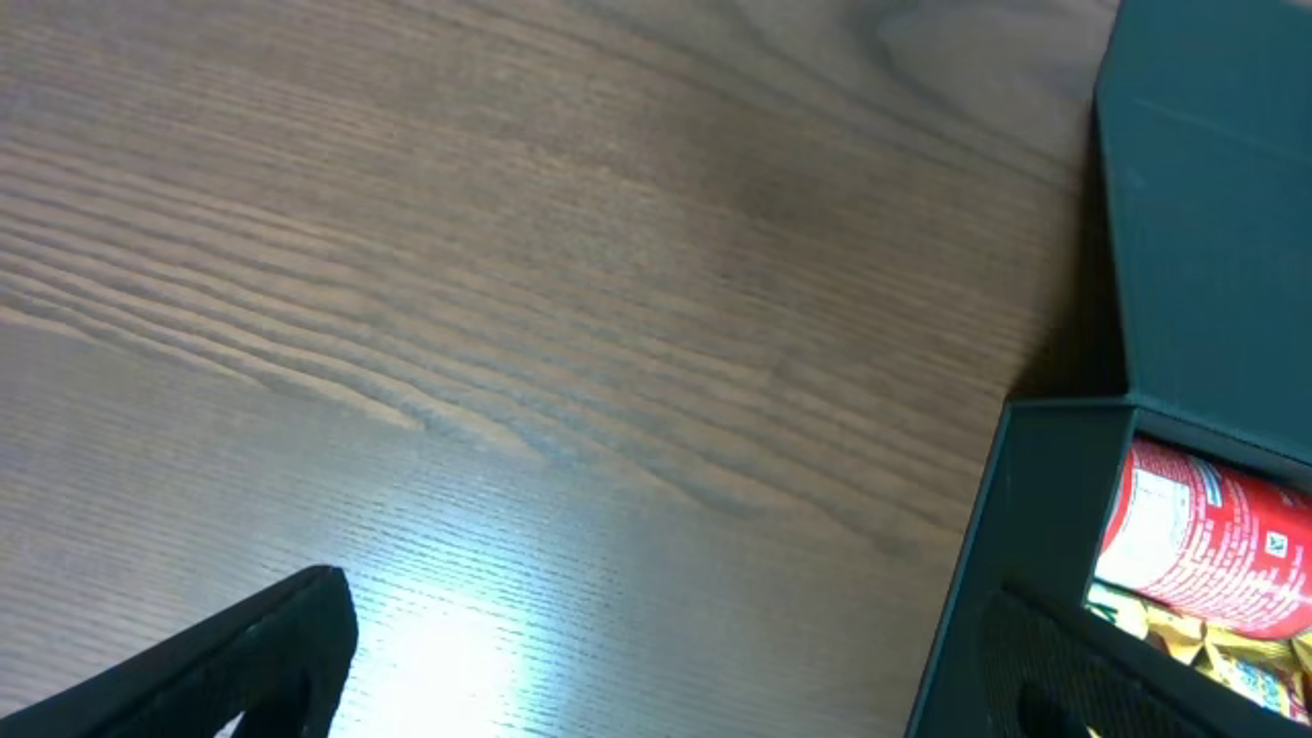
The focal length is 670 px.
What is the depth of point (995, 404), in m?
0.32
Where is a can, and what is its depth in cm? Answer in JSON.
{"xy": [1210, 529], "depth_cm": 25.7}
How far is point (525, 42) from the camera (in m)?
0.32
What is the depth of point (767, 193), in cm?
32.3
